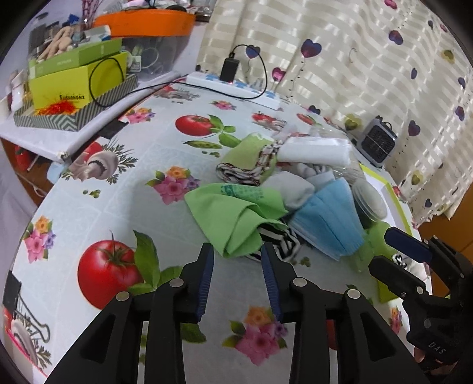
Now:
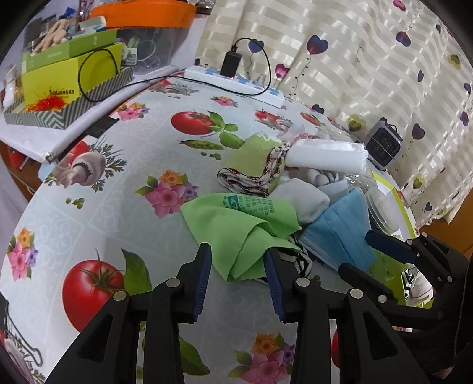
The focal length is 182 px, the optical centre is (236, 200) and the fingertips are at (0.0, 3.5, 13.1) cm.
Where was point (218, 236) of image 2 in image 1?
[215, 218]
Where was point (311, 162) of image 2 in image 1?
[300, 156]
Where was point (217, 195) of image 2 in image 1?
[215, 185]
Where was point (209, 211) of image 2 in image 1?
[209, 198]
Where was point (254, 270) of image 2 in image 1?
[246, 246]
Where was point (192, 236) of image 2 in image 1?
[194, 219]
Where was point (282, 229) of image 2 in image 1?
[271, 212]
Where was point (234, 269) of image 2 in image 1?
[229, 245]
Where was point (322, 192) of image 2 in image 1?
[308, 182]
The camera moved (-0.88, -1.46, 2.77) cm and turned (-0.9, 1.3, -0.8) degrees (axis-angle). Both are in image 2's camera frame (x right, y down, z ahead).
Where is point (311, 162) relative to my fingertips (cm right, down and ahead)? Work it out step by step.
Match in image 1: (300, 156)
Lens distortion: too large to triangulate
Depth by eye: about 19.9 cm
Right of the camera: about 8.9 cm
Down from the camera: about -4.6 cm
From the fingertips = (right, down, depth) - fingertips = (8.9, -4.6, 19.9) - (0.0, 3.5, 13.1) = (8.9, -8.1, 6.8) cm
Between the fingers? no
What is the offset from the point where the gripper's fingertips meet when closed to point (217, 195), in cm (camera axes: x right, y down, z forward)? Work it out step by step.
Match in image 1: (215, 185)
Lens distortion: small
Corrected for the turn = (215, 185) rotated by (0.9, -1.3, 0.8) degrees = (211, 182)
Shift in y = 182 - 195 = -13 px
Pixels from centre = 182 - 200 = -18 px
Depth = (focal length * move down - pixels from centre * move ahead) / shift = (182 * (-1.46) - (-18) * 2.77) / (-13) = (-265.72 - (-49.86)) / (-13) = -215.86 / (-13) = 16.6 cm
Right of the camera = (x - centre x) * depth / focal length = (217 - 236) * 16.6 / 182 = -1.7 cm
Down from the camera = (y - centre y) * depth / focal length = (195 - 200) * 16.6 / 182 = -0.5 cm
From the fingertips = (right, down, depth) - fingertips = (-1.7, -0.5, 16.6) - (0.0, 3.5, 13.1) = (-1.7, -4.0, 3.5) cm
Between the fingers? no
